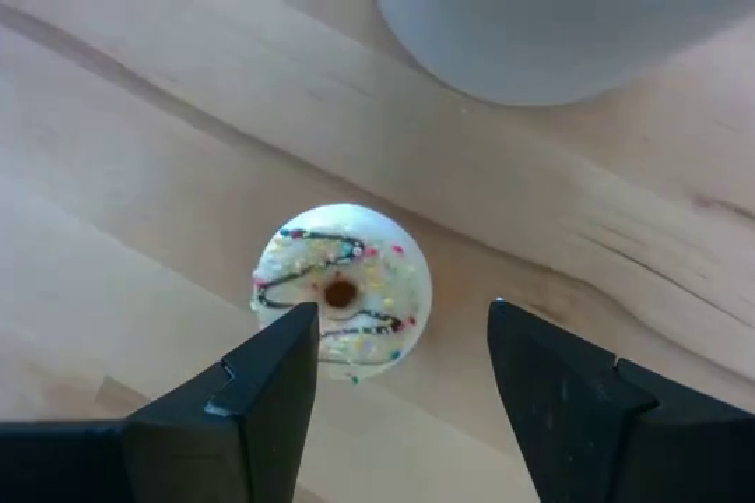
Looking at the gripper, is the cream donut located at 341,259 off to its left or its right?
left
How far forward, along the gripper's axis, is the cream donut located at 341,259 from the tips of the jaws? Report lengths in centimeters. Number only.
1.4
